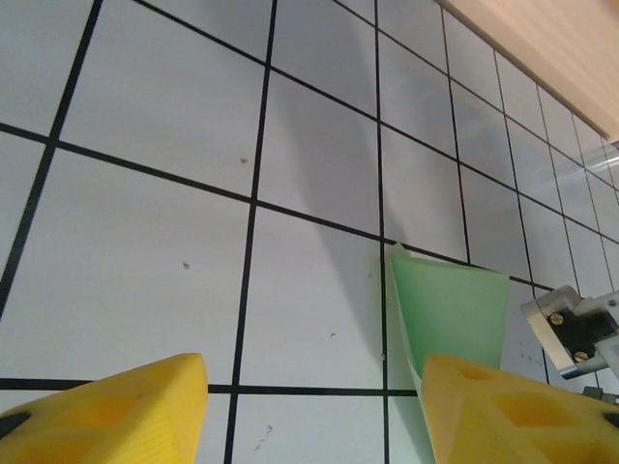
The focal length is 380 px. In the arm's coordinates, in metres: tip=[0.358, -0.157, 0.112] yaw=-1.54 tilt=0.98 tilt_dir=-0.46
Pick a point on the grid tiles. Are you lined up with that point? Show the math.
Grid tiles: pixel (309, 144)
Where the gripper would land if it went straight down: (181, 375)
Error right in the picture ~ 0.066 m
Error up in the picture ~ 0.145 m
Picture right, in the arm's axes = (cos(yaw), sin(yaw)) = (cos(-1.54), sin(-1.54)) = (0.031, -1.000)
Picture up, in the arm's axes = (-sin(yaw), cos(yaw)) = (1.000, 0.031)
Move = error right * picture right + error up * picture up = 0.066 * (0.031, -1.000) + 0.145 * (1.000, 0.031) = (0.147, -0.062) m
Target = tip + move = (0.358, -0.157) + (0.147, -0.062) = (0.505, -0.219) m
Length of the move = sqrt(0.147**2 + (-0.062)**2) = 0.160 m
Lined up (within 0.02 m)? 0.160 >= 0.02, so no
